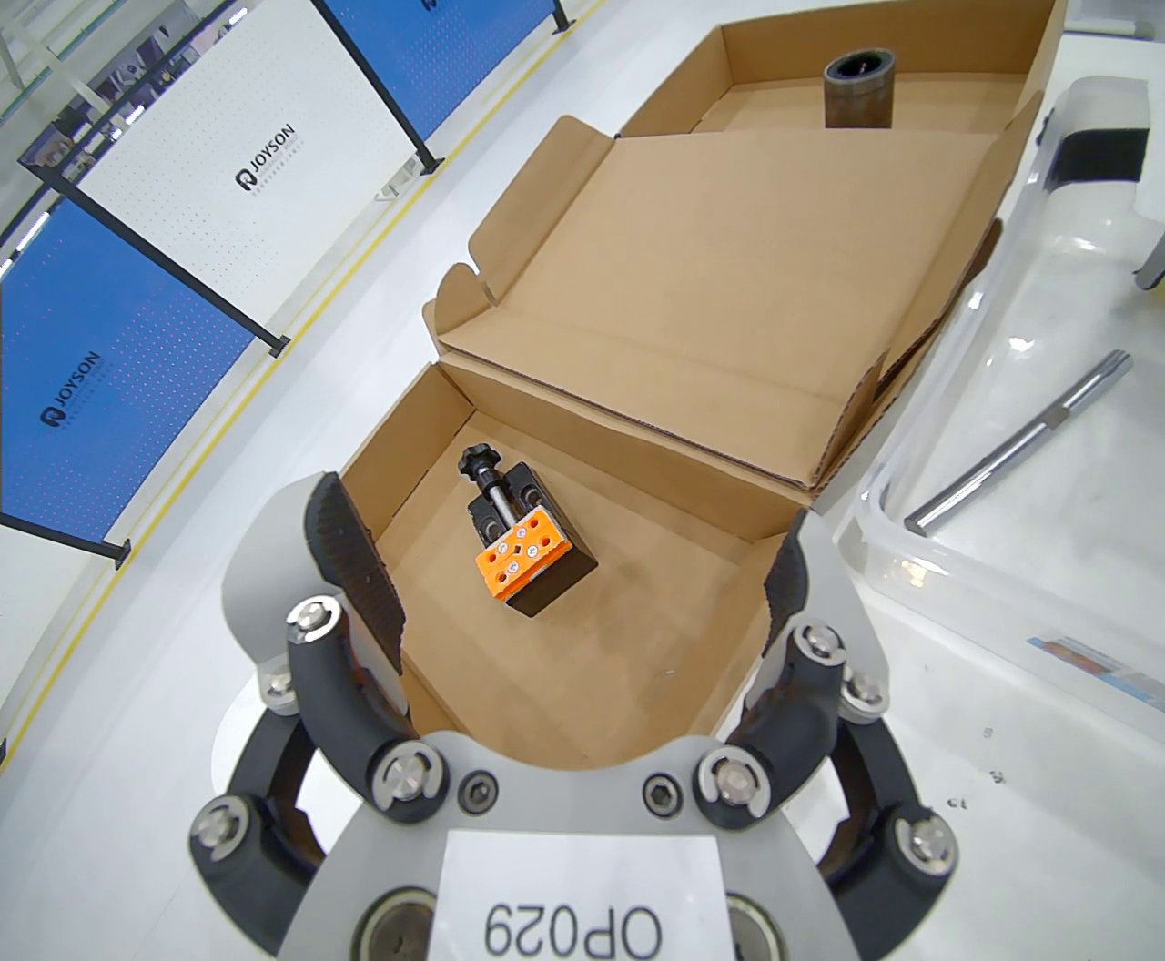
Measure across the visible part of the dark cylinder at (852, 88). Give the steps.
Real size ≈ 5.1 cm
Edges: (824, 88), (893, 88)
Size in pixels = 893 - 824 = 69 px
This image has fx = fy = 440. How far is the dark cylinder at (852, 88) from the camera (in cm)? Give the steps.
Distance from the camera = focal length * real size / size in pixels = 440 * 5.1 / 69 = 32.5 cm
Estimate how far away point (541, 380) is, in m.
0.288
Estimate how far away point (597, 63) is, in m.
2.273
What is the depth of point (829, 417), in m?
0.210
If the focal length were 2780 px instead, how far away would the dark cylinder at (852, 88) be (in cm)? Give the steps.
Distance from the camera = focal length * real size / size in pixels = 2780 * 5.1 / 69 = 205.5 cm
